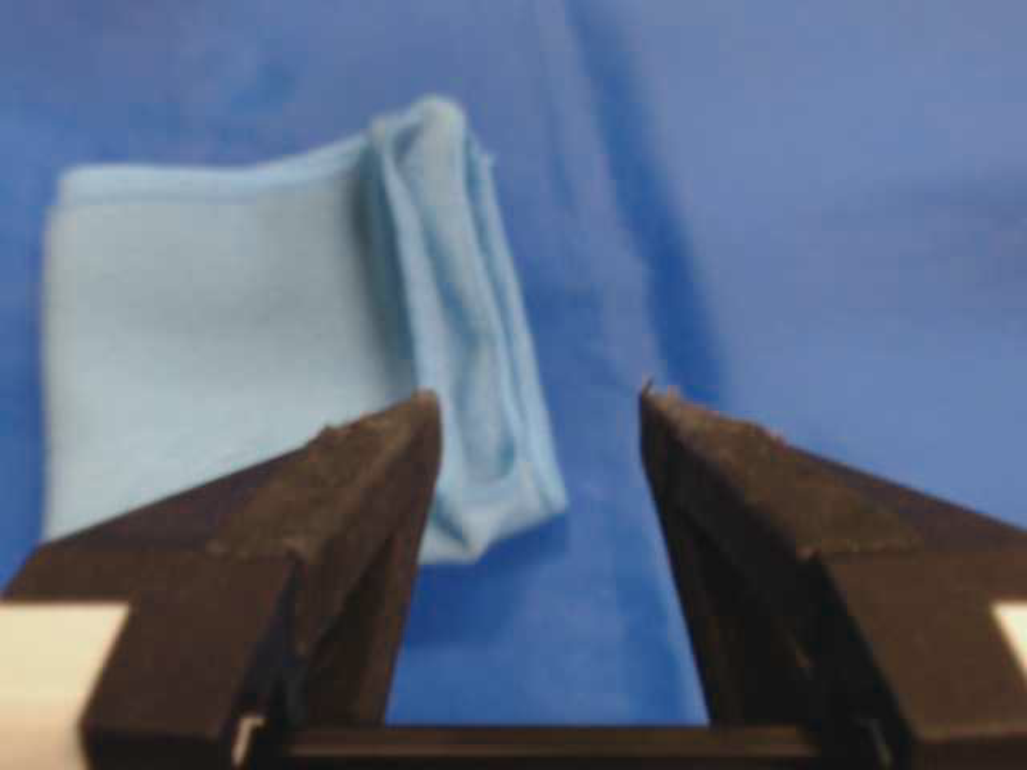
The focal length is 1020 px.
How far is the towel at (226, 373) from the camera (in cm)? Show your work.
Physical span ~ 15.0 cm
Edge pixels: (47, 409), (523, 314)
Span in the image = sqrt((523 - 47)**2 + (409 - 314)**2) = 485 px
Distance = focal length * physical span / span in the image = 1020 * 15.0 / 485 = 31.5 cm
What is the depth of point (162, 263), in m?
0.326
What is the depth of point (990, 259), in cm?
30.6
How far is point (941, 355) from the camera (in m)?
0.296
